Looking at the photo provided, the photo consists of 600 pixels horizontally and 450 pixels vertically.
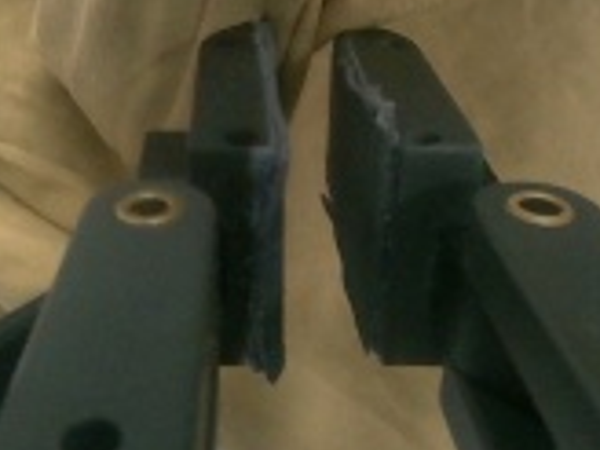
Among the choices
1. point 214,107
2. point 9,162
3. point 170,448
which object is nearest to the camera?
point 170,448

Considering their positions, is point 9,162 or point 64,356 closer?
point 64,356

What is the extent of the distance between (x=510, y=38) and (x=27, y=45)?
10.5 centimetres

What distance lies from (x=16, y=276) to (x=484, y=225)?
0.07 meters

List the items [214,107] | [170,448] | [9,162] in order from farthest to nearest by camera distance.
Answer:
[9,162] > [214,107] > [170,448]

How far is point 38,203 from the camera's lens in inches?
4.97

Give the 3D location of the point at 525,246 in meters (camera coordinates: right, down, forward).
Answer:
(0.019, 0.002, 0.070)

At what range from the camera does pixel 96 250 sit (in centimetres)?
6.9

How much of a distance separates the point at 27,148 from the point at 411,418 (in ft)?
0.25

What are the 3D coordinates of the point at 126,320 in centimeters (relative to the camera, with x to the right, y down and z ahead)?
(-1.3, 0.7, 6.1)

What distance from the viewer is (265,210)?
81 mm

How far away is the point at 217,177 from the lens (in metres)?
0.08

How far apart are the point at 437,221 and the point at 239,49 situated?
0.112 feet

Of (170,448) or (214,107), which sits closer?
(170,448)

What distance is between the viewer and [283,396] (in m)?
0.13

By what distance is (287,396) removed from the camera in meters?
0.13

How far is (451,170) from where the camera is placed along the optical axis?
0.08 meters

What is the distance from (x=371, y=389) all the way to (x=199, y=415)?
8.4 centimetres

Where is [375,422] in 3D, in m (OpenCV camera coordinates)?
(0.012, 0.032, 0.132)

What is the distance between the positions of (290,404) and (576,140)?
88 millimetres

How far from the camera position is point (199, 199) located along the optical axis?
7.6cm

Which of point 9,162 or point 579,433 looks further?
point 9,162

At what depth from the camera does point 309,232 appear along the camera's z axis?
141 millimetres
